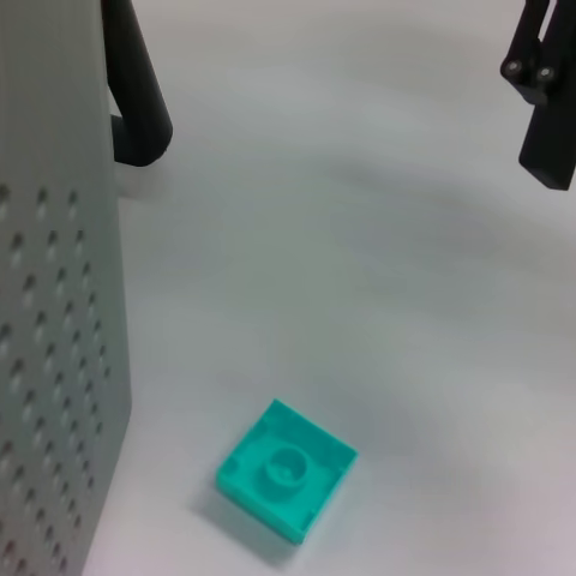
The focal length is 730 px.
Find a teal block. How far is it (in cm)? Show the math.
Location: (282, 473)
Opposite edges: (254, 515), (313, 424)
Apparent size = sqrt((313 - 254)^2 + (515 - 424)^2) = 108 px
True size ≈ 3.3 cm
Distance from the camera = focal length * true size / apparent size = 730 * 3.3 / 108 = 22.3 cm
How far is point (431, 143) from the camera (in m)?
0.324
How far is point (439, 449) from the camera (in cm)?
23.6
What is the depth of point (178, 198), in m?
0.298
